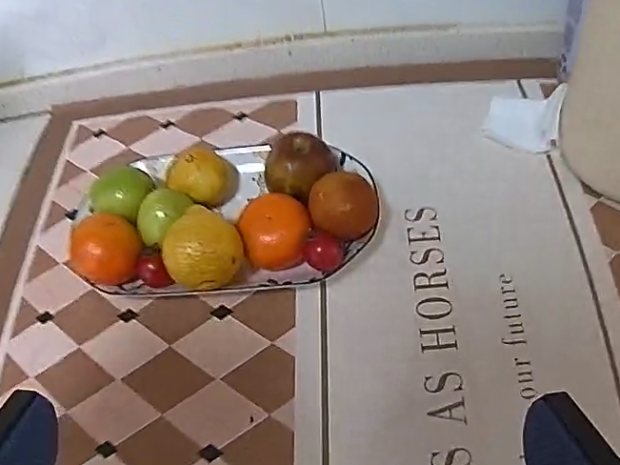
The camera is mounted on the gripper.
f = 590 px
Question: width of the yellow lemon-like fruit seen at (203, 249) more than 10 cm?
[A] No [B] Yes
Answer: [A] No

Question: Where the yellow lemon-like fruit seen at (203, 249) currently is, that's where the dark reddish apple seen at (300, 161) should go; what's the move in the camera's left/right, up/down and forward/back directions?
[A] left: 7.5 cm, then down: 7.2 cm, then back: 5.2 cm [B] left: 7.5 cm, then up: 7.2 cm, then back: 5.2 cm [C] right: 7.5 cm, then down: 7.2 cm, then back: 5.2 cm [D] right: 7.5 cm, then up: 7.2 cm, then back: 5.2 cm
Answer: [A] left: 7.5 cm, then down: 7.2 cm, then back: 5.2 cm

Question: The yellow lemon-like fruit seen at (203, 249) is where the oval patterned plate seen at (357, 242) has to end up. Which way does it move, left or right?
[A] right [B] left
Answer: [B] left

